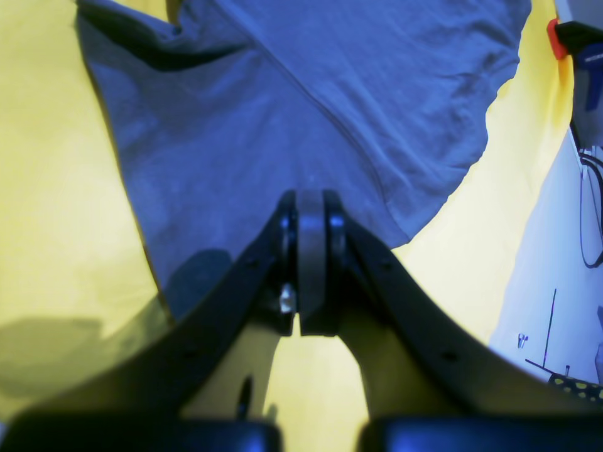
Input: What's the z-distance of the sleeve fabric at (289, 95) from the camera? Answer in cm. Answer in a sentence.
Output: Looking through the camera, the sleeve fabric at (289, 95) is about 22.2 cm away.
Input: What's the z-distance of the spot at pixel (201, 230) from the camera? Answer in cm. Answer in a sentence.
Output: Looking through the camera, the spot at pixel (201, 230) is about 18.8 cm away.
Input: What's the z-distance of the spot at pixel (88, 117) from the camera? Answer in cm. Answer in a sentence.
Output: Looking through the camera, the spot at pixel (88, 117) is about 15.8 cm away.
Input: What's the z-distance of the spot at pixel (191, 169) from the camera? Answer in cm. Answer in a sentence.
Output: Looking through the camera, the spot at pixel (191, 169) is about 18.6 cm away.
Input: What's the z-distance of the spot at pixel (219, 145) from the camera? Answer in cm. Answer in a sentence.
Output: Looking through the camera, the spot at pixel (219, 145) is about 19.5 cm away.
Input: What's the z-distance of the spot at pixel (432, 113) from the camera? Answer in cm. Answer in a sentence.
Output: Looking through the camera, the spot at pixel (432, 113) is about 31.4 cm away.
